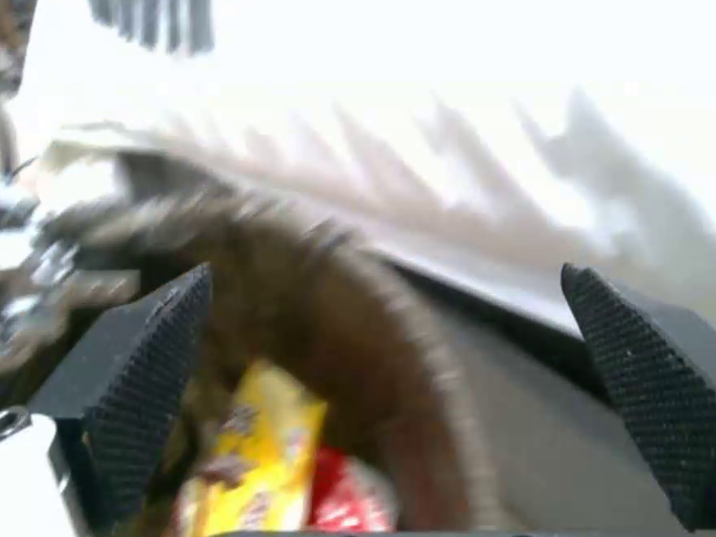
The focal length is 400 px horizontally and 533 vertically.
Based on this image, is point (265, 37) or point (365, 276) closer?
point (365, 276)

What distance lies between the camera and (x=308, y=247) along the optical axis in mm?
243

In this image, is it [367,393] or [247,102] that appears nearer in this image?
[367,393]

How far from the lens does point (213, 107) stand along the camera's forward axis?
0.509 meters

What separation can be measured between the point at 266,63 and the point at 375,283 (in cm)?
27.1

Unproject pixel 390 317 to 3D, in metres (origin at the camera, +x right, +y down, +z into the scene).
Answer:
(0.020, 0.022, 0.238)

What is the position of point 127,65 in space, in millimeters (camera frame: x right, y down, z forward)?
(-390, -258, 663)

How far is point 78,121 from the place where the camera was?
0.826m

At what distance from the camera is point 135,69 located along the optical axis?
64.6cm

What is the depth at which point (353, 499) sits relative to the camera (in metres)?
0.296

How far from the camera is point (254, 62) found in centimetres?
43.1

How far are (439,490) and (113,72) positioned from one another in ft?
2.577

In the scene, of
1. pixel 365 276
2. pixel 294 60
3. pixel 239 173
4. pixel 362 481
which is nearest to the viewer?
pixel 365 276

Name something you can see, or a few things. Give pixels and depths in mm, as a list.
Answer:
- yellow wrapper [265, 451]: 246 mm

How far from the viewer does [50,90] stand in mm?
786

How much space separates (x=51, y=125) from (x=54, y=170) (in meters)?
0.106

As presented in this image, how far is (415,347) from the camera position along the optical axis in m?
0.231

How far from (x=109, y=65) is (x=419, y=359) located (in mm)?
767
